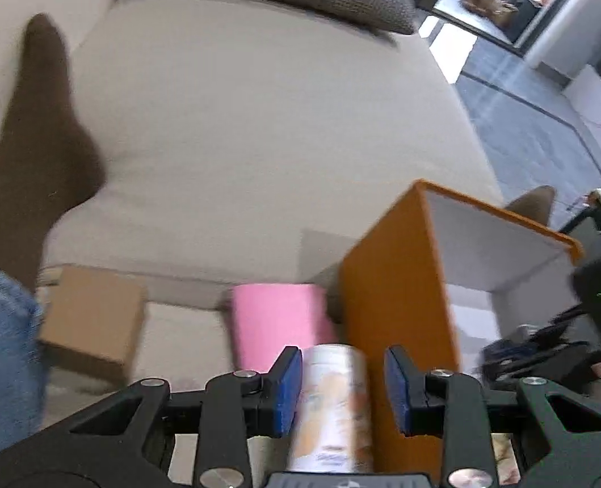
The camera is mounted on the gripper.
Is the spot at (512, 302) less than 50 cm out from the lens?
yes
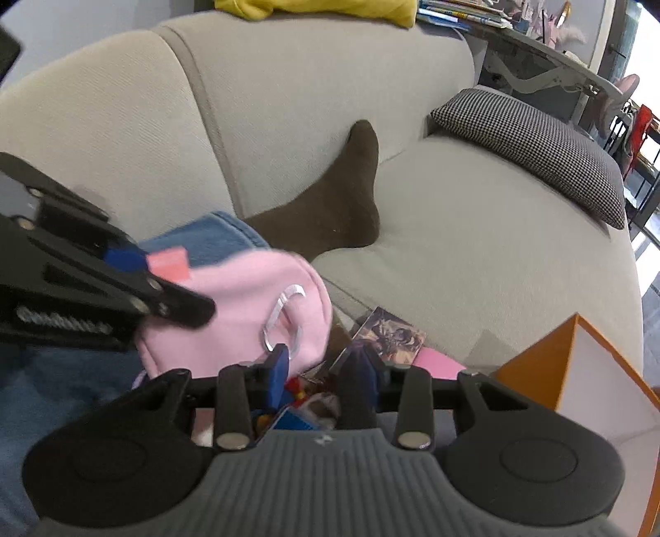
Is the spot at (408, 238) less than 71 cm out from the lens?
yes
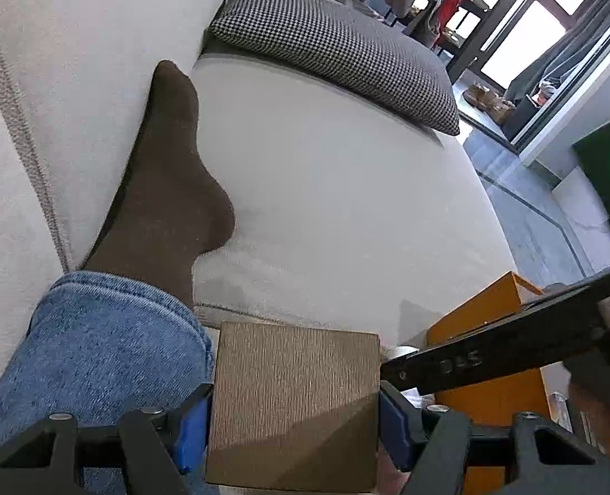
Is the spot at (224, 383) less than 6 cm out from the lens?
no
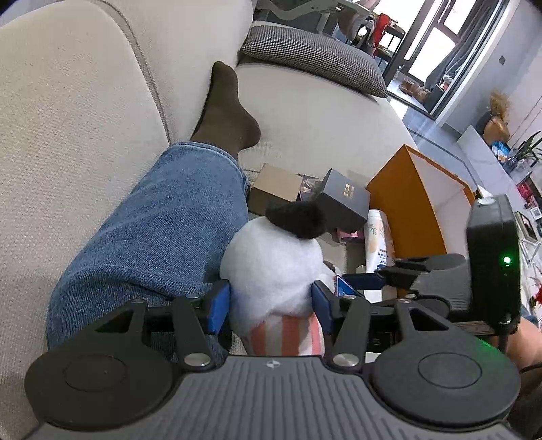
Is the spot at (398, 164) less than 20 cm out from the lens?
no
